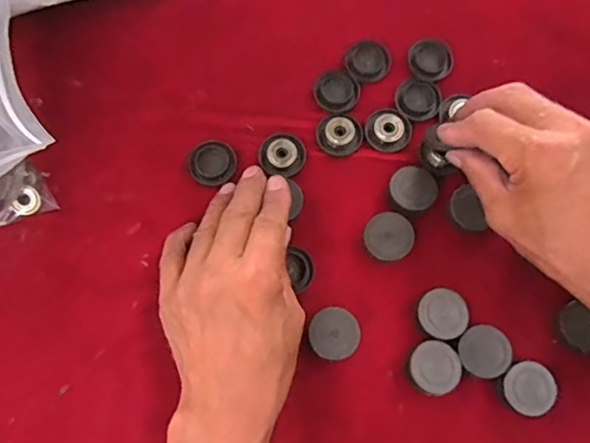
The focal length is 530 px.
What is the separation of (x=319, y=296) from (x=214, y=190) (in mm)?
105

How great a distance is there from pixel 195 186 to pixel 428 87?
0.612 ft

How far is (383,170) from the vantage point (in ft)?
1.249

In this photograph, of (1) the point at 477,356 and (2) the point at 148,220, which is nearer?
(1) the point at 477,356

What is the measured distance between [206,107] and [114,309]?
0.158 meters

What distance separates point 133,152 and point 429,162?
0.214 metres

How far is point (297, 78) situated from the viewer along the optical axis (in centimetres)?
39.6

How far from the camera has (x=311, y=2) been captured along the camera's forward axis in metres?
0.409

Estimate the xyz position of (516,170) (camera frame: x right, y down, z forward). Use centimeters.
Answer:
(12.1, -2.8, 29.1)

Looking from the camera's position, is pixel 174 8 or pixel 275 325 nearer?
pixel 275 325

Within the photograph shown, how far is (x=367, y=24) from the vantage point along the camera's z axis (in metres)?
0.410

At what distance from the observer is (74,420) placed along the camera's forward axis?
338 mm

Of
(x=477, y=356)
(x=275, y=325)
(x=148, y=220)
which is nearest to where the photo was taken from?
(x=275, y=325)

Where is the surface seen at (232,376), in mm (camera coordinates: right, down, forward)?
(-34, 85, 290)

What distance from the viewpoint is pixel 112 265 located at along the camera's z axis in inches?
14.29

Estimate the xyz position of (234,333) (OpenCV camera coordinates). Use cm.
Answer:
(-3.3, 6.1, 29.0)

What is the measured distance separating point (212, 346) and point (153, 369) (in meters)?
0.079

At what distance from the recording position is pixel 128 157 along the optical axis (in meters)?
0.383

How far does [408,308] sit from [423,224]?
5.9cm

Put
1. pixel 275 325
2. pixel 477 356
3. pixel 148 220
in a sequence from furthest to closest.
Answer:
pixel 148 220, pixel 477 356, pixel 275 325

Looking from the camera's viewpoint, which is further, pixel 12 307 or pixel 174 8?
pixel 174 8

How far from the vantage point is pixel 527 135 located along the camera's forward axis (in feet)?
0.939

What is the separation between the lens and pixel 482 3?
0.410m
